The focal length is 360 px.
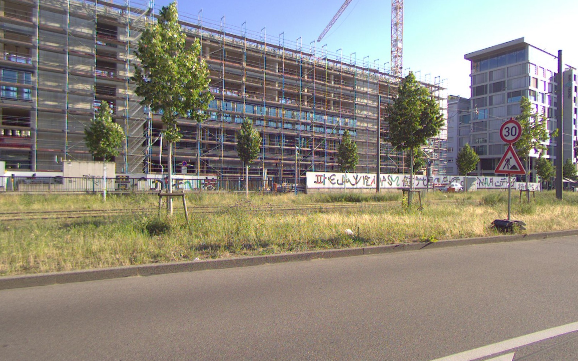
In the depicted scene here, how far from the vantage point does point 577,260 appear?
6.68 meters

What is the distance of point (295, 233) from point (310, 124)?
49519 mm

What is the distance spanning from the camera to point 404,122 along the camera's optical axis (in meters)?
15.1

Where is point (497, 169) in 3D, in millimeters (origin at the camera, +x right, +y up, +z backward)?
(5531, 278, -9661)

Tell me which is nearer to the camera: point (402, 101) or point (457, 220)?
point (457, 220)

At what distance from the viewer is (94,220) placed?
35.6 feet

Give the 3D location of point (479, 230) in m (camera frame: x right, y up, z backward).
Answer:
(4.65, -1.18, -8.90)

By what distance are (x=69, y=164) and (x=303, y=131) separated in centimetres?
3132

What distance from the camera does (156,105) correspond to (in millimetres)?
9212

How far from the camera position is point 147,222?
352 inches

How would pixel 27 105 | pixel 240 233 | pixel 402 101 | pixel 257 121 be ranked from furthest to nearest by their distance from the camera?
pixel 257 121 → pixel 27 105 → pixel 402 101 → pixel 240 233

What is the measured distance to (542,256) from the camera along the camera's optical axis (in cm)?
696

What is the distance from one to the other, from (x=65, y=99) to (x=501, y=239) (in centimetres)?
4241

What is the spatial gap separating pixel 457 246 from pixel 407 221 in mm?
2171

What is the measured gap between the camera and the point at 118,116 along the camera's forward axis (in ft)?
134

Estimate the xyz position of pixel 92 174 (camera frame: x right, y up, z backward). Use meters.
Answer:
(-15.84, 0.45, -28.53)

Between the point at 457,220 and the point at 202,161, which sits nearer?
the point at 457,220

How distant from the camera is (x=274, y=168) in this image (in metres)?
52.4

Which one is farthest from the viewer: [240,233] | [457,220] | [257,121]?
[257,121]

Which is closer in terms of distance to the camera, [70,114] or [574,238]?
[574,238]

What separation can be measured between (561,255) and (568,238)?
2.63 metres

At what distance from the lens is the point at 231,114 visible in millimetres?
48800

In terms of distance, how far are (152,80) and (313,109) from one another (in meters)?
49.5
